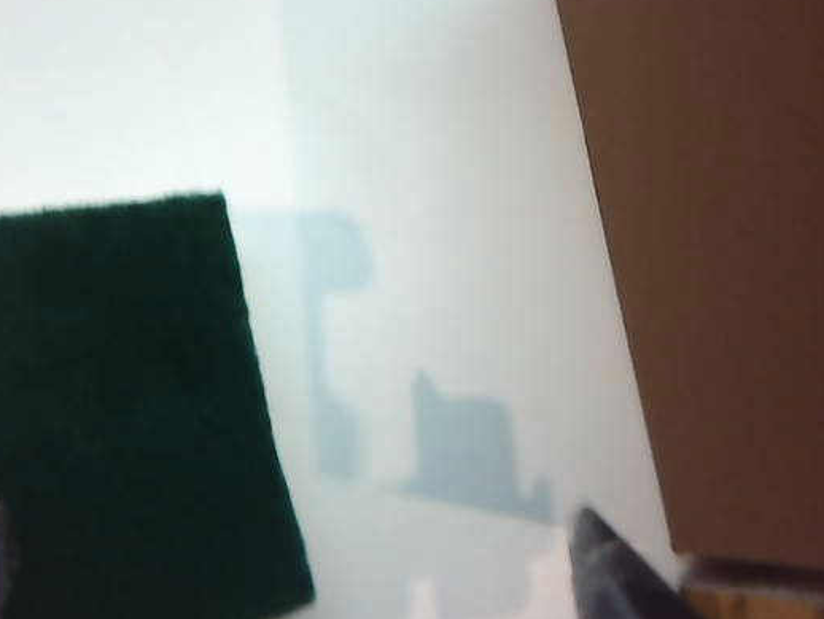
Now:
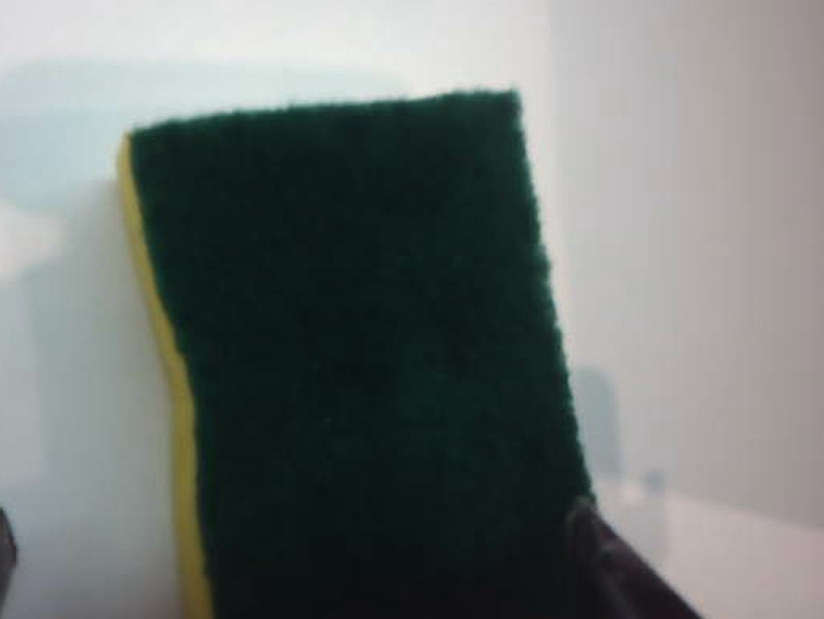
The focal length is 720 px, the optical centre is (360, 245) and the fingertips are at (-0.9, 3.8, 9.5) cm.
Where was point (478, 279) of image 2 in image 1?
[195, 323]
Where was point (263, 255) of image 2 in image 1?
[21, 311]
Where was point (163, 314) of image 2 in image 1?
out of view
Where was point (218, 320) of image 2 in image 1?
out of view
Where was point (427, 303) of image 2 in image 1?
[153, 341]
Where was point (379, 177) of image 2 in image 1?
[114, 255]
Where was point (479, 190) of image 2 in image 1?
[194, 261]
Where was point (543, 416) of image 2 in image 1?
[246, 420]
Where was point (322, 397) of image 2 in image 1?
[67, 408]
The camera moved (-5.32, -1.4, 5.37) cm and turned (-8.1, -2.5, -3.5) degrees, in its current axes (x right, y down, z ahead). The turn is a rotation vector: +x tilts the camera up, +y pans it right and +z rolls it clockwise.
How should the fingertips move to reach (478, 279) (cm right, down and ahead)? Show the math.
In image 1: (195, 323)
Lens distortion: small
Without the rotation = (195, 323) rotated by (8.1, 2.5, 3.5) degrees = (227, 212)
Disparity in x = 227 - 478 = -251 px
Pixels from centre = 227 - 360 = -133 px
Depth = (focal length * move right - pixels from centre * move ahead) / disparity = (720 * (-5.32) - (-133) * 5.37) / (-251) = (-3830.4 - (-714.21)) / (-251) = -3116.19 / (-251) = 12.4 cm
Right of the camera = (x - centre x) * depth / focal length = (478 - 360) * 12.4 / 720 = 2.0 cm
Down from the camera = (y - centre y) * depth / focal length = (279 - 245) * 12.4 / 720 = 0.6 cm
From the fingertips = (right, down, depth) - fingertips = (2.0, 0.6, 12.4) - (-0.9, 3.8, 9.5) = (2.9, -3.2, 2.9) cm
Between the fingers? no
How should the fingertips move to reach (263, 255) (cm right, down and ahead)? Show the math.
In image 1: (21, 311)
Lens distortion: small
Without the rotation = (21, 311) rotated by (8.1, 2.5, 3.5) degrees = (59, 189)
Disparity in x = 59 - 263 = -204 px
Pixels from centre = 59 - 360 = -301 px
Depth = (focal length * move right - pixels from centre * move ahead) / disparity = (720 * (-5.32) - (-301) * 5.37) / (-204) = (-3830.4 - (-1616.37)) / (-204) = -2214.03 / (-204) = 10.9 cm
Right of the camera = (x - centre x) * depth / focal length = (263 - 360) * 10.9 / 720 = -1.5 cm
Down from the camera = (y - centre y) * depth / focal length = (255 - 245) * 10.9 / 720 = 0.2 cm
From the fingertips = (right, down, depth) - fingertips = (-1.5, 0.2, 10.9) - (-0.9, 3.8, 9.5) = (-0.6, -3.6, 1.4) cm
Between the fingers? no
